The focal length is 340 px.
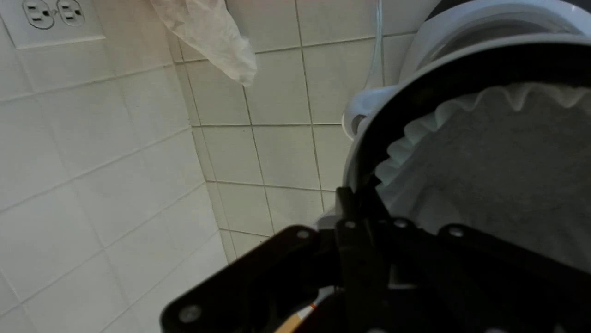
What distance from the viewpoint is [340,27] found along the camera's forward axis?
435 millimetres

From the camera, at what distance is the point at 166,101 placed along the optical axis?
572 mm

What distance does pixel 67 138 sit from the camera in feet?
1.44

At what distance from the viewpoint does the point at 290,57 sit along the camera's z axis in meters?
0.48

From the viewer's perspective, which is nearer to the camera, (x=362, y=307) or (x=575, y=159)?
(x=362, y=307)

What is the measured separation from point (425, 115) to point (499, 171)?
68mm

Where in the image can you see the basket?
[430, 95]

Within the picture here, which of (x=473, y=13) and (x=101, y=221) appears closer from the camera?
(x=473, y=13)

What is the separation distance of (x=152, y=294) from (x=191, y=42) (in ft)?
1.37

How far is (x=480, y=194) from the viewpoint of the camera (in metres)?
0.21

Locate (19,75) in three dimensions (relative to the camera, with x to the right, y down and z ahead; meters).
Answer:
(-0.318, -0.107, 0.388)

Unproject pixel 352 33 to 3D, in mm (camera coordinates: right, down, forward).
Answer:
(70, -172, 431)

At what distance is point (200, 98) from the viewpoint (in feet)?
1.92

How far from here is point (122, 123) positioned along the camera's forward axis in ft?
1.66

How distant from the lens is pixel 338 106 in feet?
1.58

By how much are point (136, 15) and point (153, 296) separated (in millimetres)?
452

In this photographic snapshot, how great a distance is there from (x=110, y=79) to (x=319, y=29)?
30.4cm

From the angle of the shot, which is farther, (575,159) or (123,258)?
(123,258)
